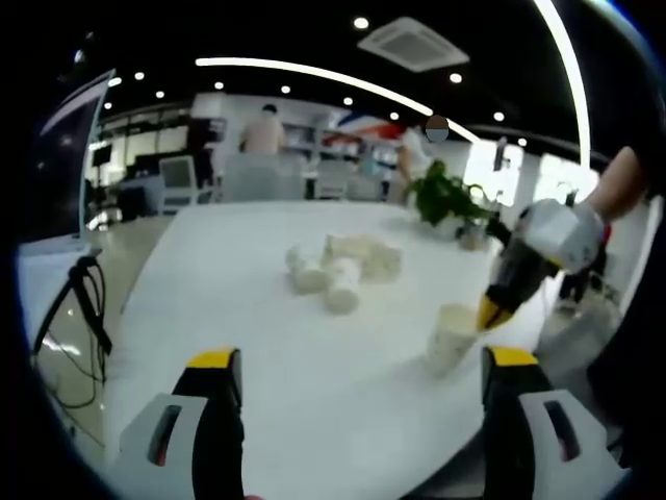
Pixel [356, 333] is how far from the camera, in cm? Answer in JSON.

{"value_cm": 33.6}

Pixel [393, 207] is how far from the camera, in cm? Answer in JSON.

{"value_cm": 142.8}

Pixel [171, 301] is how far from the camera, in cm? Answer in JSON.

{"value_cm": 29.6}

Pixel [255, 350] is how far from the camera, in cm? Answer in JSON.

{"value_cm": 26.5}

